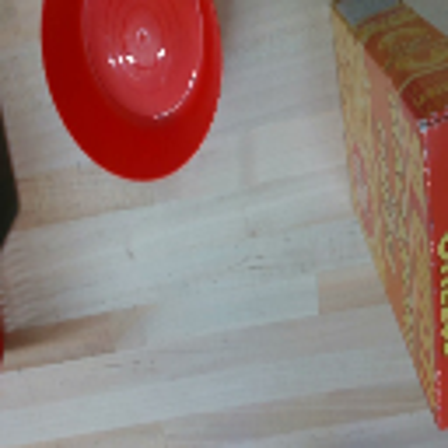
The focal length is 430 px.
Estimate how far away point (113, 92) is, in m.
0.328
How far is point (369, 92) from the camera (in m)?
0.250
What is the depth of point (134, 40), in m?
0.317
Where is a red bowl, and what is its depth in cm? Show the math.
Position in the image: (134, 85)
Edge pixels: (54, 91), (218, 91)
Apparent size = 218 - 54 = 164 px
Actual size ≈ 11.5 cm
Depth = focal length · actual size / apparent size = 430 · 11.5 / 164 = 30.2 cm
